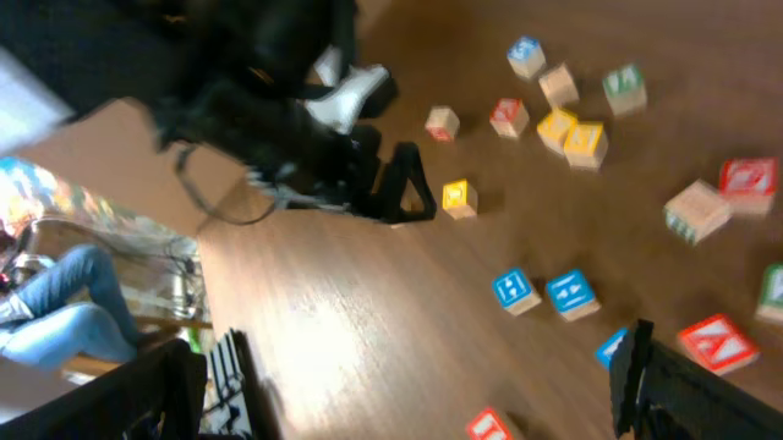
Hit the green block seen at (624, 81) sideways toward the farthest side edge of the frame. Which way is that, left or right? left
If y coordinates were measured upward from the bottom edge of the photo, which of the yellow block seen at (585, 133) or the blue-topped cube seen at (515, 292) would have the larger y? the yellow block
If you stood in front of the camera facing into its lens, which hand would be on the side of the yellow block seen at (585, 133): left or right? left
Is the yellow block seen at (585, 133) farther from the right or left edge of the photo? left
